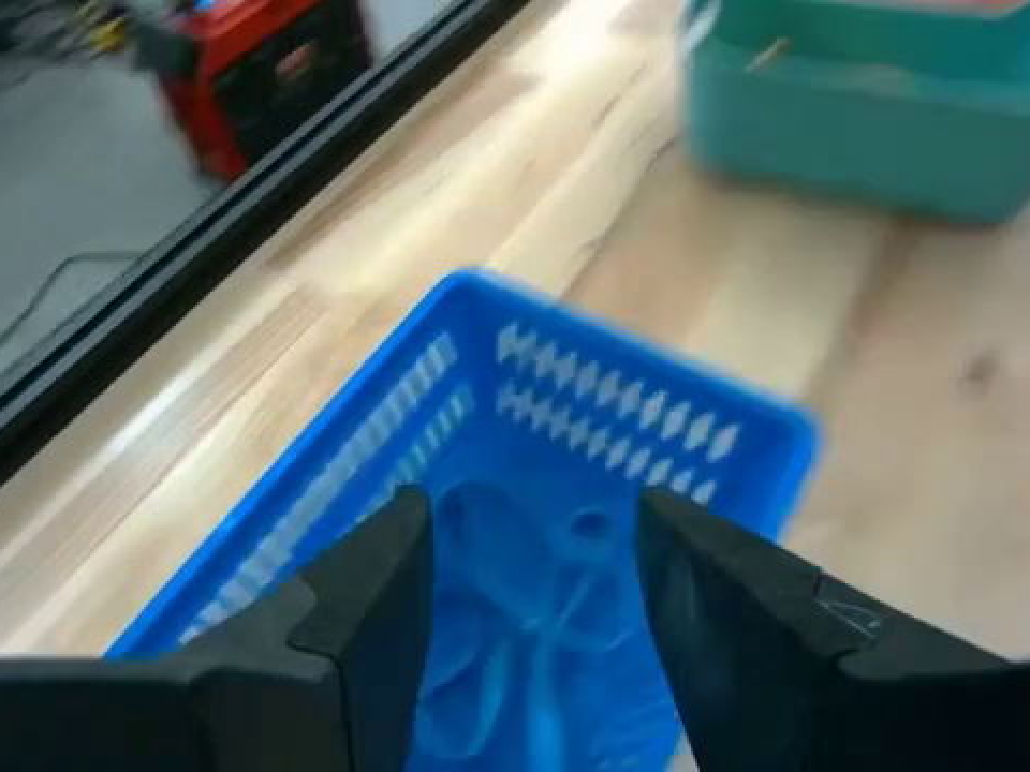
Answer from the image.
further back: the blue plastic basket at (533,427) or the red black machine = red black machine
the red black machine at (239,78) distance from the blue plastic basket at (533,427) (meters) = 1.468
